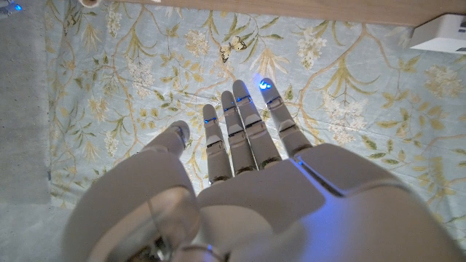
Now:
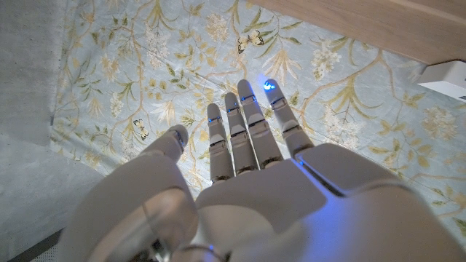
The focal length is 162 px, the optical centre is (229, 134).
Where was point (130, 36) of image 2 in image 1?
[113, 72]
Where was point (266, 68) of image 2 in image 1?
[254, 70]
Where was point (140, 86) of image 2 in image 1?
[132, 119]
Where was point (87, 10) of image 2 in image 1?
[67, 58]
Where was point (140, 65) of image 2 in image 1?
[128, 98]
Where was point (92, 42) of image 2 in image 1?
[76, 88]
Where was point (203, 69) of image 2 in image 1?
[191, 86]
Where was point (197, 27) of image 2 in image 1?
[177, 47]
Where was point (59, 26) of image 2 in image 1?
[42, 80]
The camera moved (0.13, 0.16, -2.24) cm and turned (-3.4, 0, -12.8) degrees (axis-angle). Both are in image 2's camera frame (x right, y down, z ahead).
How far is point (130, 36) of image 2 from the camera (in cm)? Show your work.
In image 1: (113, 72)
Lens distortion: small, but non-square pixels can throw off triangulation
Depth ≈ 62.9 cm
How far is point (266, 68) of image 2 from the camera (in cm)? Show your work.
In image 1: (254, 70)
Lens distortion: small, but non-square pixels can throw off triangulation
Depth ≈ 51.5 cm
